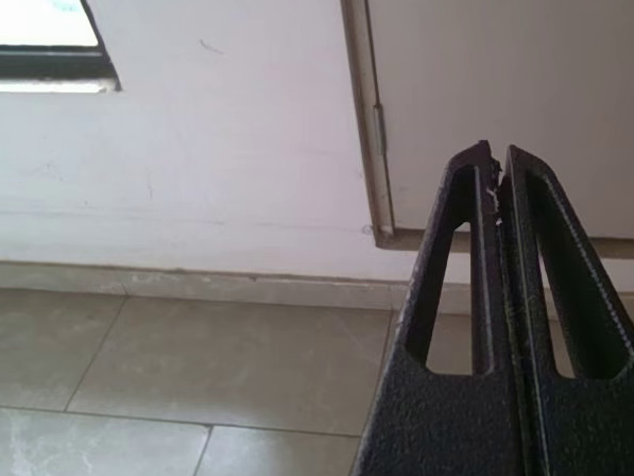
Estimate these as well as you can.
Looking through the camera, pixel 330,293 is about 1472 mm away.
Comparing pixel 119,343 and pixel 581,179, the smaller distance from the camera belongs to pixel 581,179.
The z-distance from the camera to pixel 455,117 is 1147 mm.
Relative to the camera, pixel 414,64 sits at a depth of 1097 mm.
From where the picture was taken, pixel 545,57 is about 1028 mm away.
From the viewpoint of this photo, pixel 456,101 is 1126 mm away.
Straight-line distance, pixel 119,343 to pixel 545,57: 1036 mm.
